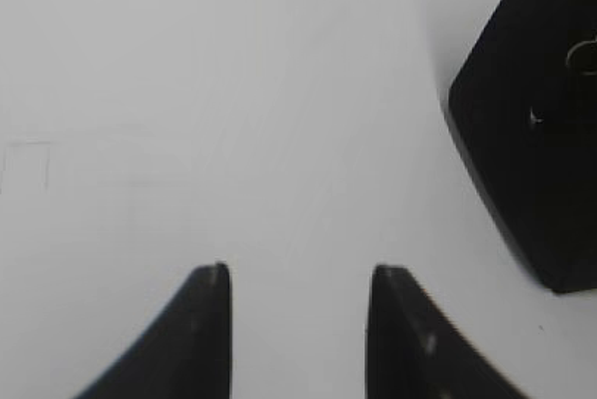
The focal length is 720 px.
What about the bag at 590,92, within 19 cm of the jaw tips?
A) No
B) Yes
A) No
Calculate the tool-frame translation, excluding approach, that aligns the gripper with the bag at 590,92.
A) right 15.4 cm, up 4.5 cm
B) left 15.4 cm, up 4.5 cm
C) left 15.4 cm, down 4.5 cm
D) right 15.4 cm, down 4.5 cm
D) right 15.4 cm, down 4.5 cm
